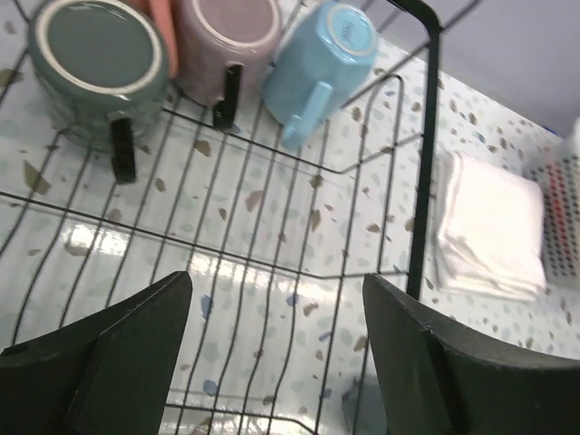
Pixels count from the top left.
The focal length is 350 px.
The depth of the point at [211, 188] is 35.6 cm.
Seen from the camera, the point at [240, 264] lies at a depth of 35.5 cm.
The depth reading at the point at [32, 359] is 6.1 cm.
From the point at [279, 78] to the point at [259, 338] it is 25.2 cm.
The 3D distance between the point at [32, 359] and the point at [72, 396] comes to 1.2 cm.
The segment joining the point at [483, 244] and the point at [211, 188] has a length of 35.0 cm.
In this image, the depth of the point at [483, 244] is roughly 45.6 cm.
